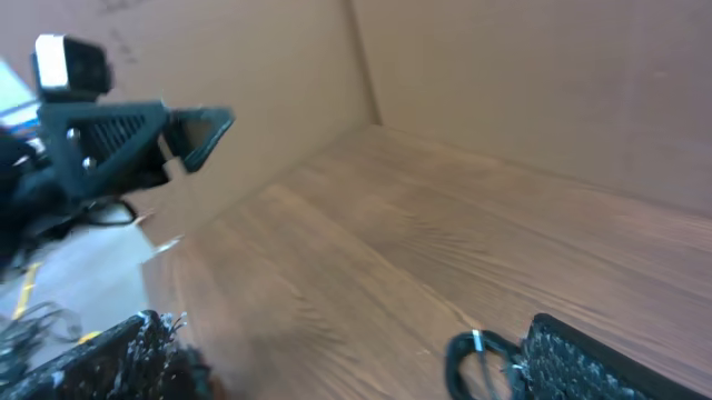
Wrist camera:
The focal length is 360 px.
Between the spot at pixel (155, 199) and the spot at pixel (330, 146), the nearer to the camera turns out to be the spot at pixel (155, 199).
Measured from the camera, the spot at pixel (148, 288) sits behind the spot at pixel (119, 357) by seven hundred sixty-three millimetres.
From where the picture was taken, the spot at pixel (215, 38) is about eight hundred seventy-four millimetres away.
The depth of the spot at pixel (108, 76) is three hundred thirteen millimetres.
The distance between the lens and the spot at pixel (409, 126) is one thousand fifty-eight millimetres.
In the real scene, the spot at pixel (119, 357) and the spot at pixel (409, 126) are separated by one thousand thirty-seven millimetres, point to point.
